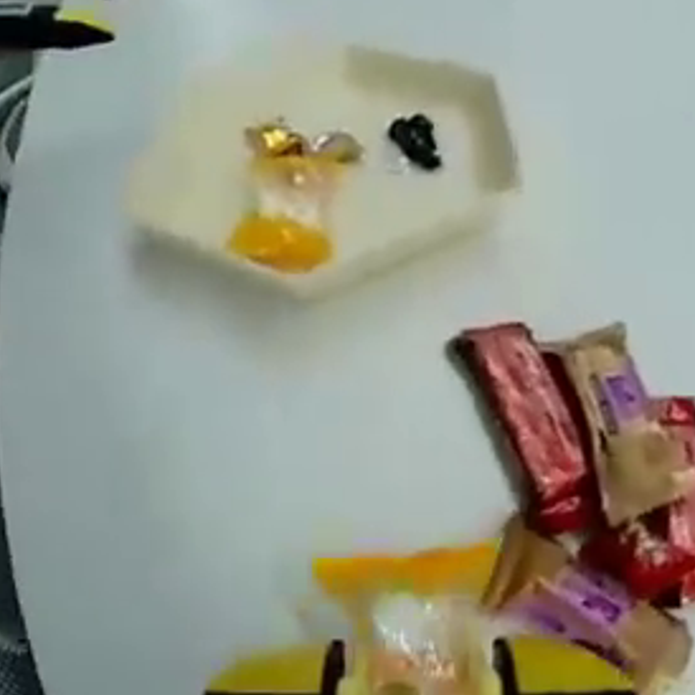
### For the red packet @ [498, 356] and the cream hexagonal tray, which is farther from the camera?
the cream hexagonal tray

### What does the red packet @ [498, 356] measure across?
2.7 centimeters

